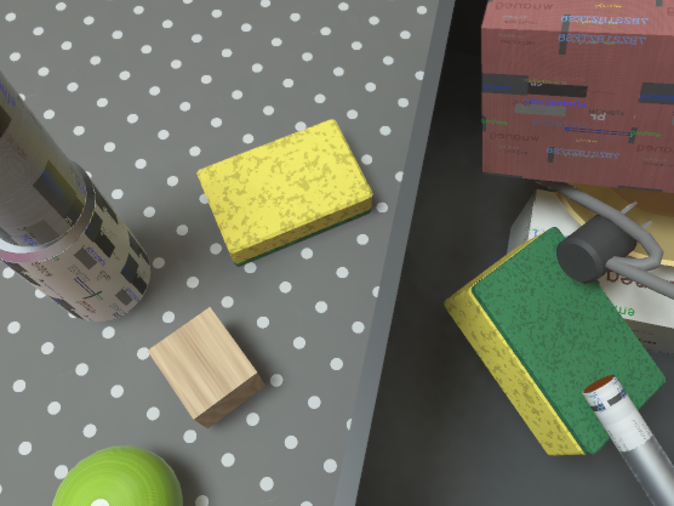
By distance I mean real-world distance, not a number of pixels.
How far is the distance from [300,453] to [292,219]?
6.07 inches

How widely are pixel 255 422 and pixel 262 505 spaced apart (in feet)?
0.167

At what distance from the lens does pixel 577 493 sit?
0.425 metres

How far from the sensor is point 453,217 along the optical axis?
1.626 ft

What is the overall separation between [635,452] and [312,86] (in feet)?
1.159

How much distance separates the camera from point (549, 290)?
357 mm

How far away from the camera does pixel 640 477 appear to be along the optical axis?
0.328 meters

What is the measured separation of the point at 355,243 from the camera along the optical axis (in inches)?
19.40

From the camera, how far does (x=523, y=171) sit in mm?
352

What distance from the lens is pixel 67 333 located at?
472mm

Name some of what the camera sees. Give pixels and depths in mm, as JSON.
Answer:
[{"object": "battery", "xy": [637, 443], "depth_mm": 325}, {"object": "sponge", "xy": [285, 192], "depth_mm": 476}]

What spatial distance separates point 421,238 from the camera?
1.607 feet

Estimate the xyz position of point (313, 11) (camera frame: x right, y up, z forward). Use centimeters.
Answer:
(-2.0, 20.1, 57.0)

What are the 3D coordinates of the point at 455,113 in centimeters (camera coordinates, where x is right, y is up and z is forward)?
(9.2, 10.8, 52.8)
